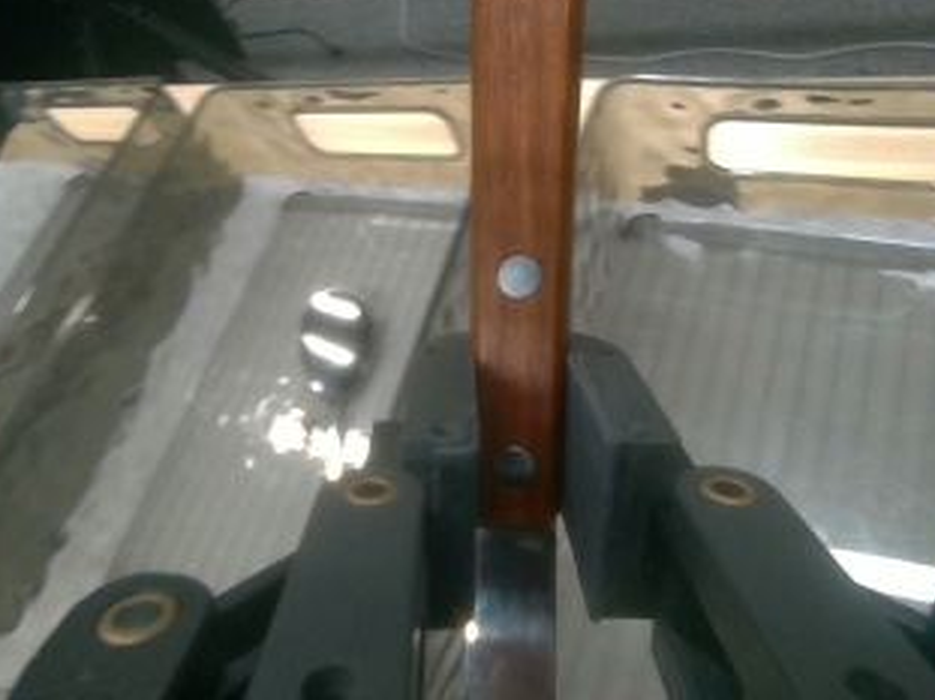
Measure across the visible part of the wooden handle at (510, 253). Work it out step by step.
True size ≈ 1.2 cm
Edge pixels: (473, 253), (569, 253)
Apparent size = 569 - 473 = 96 px
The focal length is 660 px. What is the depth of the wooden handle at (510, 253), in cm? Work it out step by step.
Depth = focal length × true size / apparent size = 660 × 1.2 / 96 = 8.2 cm
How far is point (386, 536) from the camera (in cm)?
6.1
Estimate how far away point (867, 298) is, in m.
0.246
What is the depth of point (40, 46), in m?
0.589
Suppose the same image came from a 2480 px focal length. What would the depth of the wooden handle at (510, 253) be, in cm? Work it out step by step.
Depth = focal length × true size / apparent size = 2480 × 1.2 / 96 = 31.0 cm
